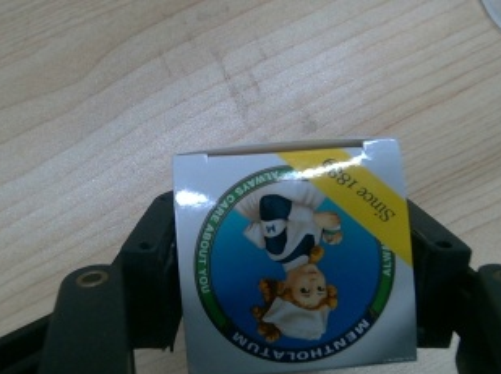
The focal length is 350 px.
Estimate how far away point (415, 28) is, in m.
0.130
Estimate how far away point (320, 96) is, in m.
0.129
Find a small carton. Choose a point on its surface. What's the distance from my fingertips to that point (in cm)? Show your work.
Where the fingertips would meet: at (272, 214), depth ~ 11.2 cm
Small carton: at (294, 221), depth ~ 6.6 cm
Ahead = object depth - fingertip depth = 6.6 - 11.2 = -4.6 cm
Right of the fingertips ~ 0.0 cm
Down from the fingertips ~ -0.2 cm
Total distance = sqrt(ahead**2 + right**2 + down**2) = sqrt((-4.6)**2 + 0.0**2 + (-0.2)**2) = 4.6 cm
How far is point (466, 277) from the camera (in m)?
0.071
